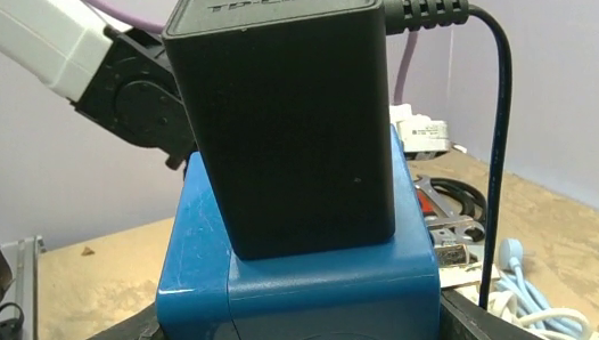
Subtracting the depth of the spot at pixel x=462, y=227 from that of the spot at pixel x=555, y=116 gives 11.8 centimeters.
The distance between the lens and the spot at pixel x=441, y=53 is 91.2 centimeters.
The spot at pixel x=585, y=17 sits 66.4 centimeters from the camera.
